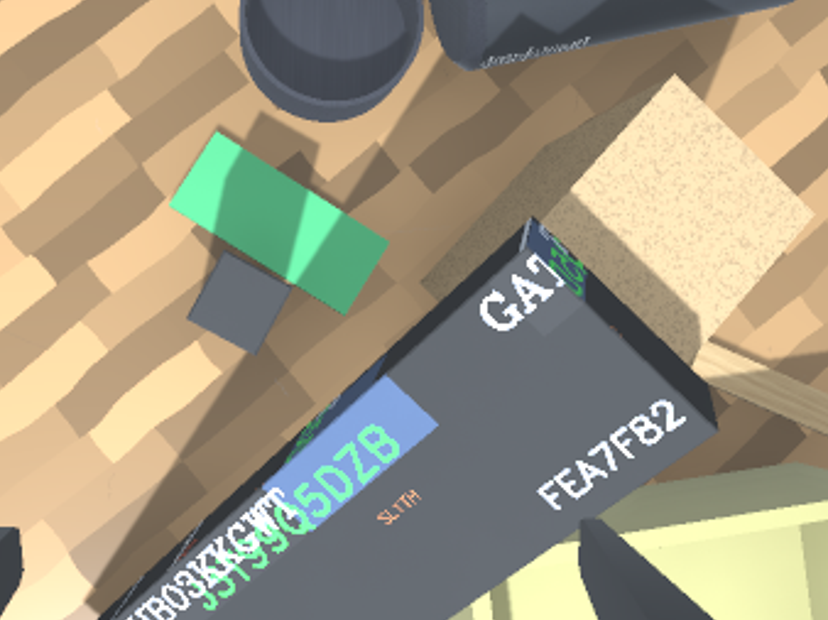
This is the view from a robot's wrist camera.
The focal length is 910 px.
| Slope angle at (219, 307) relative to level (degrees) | 0 degrees |
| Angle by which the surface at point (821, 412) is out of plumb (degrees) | 89 degrees |
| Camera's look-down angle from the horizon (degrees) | 79 degrees |
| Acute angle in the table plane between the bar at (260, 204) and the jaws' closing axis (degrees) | 33 degrees |
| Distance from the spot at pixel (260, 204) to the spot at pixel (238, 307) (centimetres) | 7.2 centimeters |
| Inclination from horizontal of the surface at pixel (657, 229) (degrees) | 0 degrees |
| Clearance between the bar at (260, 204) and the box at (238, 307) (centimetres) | 0.5 centimeters |
